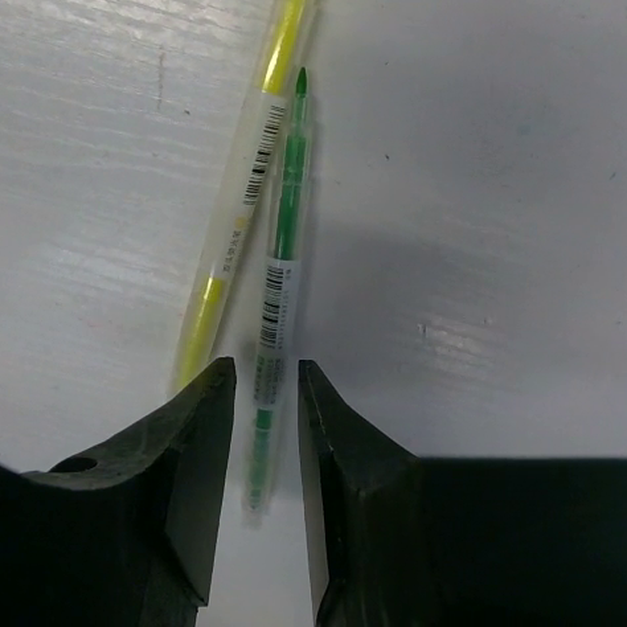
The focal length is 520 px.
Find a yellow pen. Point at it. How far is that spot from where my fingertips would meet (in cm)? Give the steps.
Where the fingertips would meet: at (263, 372), depth ≈ 14.9 cm
Yellow pen: at (265, 105), depth ≈ 12.7 cm
Forward = object depth - fingertip depth = 12.7 - 14.9 = -2.2 cm
Right of the fingertips ≈ 0.1 cm
Down from the fingertips ≈ -6.8 cm
Distance = sqrt(forward^2 + right^2 + down^2) = sqrt((-2.2)^2 + 0.1^2 + (-6.8)^2) = 7.1 cm
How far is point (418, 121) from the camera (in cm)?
12.8
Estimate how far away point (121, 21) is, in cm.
12.0
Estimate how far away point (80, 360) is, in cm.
16.0
